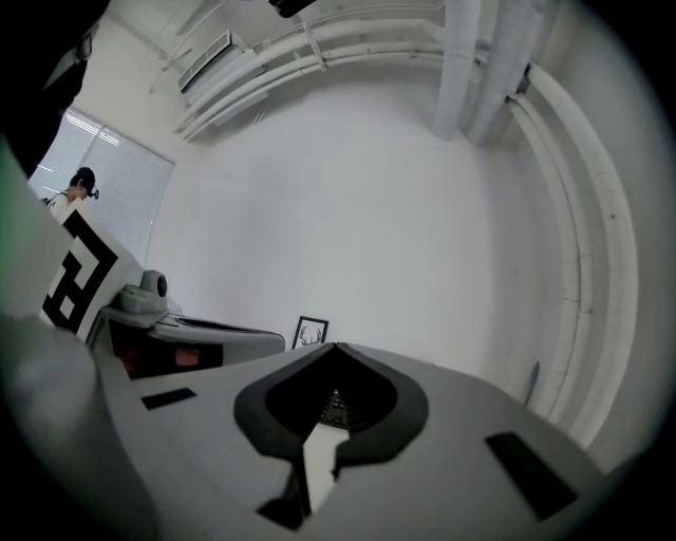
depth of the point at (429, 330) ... 60.1 centimeters.
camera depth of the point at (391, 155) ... 74.8 centimeters.
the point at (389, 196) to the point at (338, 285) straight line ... 50.3 centimeters.
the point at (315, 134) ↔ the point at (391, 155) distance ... 58.6 centimeters.
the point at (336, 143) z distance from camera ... 86.5 centimeters.
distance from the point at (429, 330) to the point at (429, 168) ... 78.6 centimeters.
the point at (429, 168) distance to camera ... 68.2 centimeters.
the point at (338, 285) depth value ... 74.3 centimeters.
